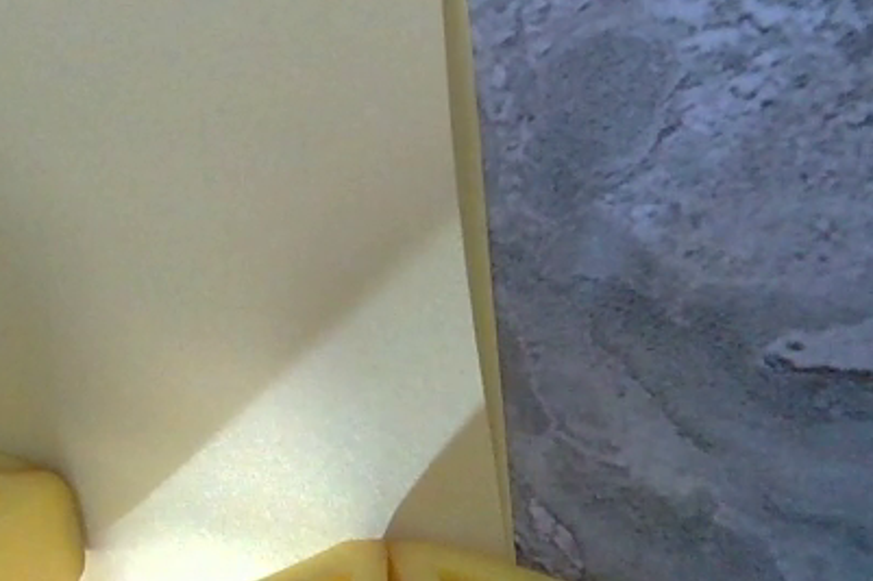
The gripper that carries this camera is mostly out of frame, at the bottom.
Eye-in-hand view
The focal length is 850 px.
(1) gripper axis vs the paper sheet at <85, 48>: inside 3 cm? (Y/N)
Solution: N
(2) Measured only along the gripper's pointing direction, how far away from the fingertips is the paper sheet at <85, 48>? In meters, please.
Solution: approx. 0.016 m
